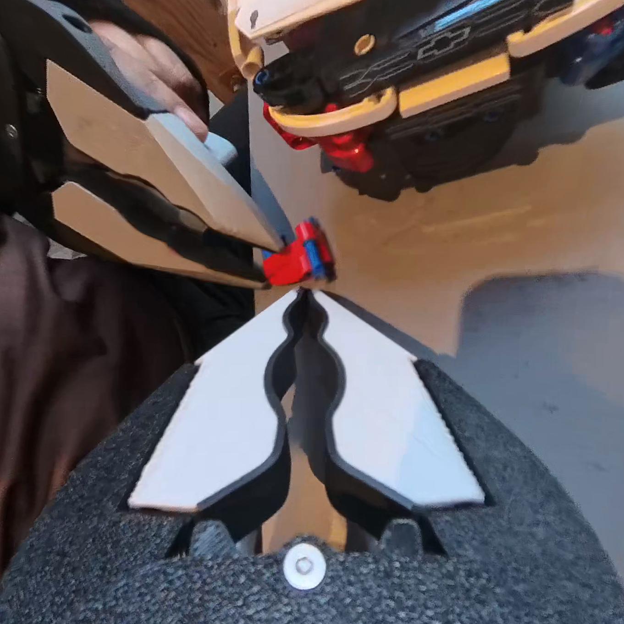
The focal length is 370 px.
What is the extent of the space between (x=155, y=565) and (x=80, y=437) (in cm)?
22.6

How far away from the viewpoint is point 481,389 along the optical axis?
116 millimetres

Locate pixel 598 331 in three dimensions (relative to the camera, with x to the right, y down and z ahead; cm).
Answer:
(8.0, 0.6, 10.5)

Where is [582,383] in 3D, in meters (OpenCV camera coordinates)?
(0.076, 0.020, 0.104)

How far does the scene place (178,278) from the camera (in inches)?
14.53

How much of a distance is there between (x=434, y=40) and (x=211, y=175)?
86 millimetres

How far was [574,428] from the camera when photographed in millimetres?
102

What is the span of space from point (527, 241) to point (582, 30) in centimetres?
5.6

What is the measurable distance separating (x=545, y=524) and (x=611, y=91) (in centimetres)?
12.8

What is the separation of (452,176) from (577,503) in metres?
0.110

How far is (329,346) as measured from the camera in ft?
0.337

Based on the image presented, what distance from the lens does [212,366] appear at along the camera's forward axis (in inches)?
3.72

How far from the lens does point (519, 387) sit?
4.37 inches

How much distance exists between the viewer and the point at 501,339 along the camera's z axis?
0.117 metres

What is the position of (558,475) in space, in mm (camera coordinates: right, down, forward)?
(68, 46, 101)

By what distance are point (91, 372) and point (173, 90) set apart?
0.611 feet

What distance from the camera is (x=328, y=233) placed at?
0.159 m

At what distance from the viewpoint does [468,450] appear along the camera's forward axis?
7.2cm
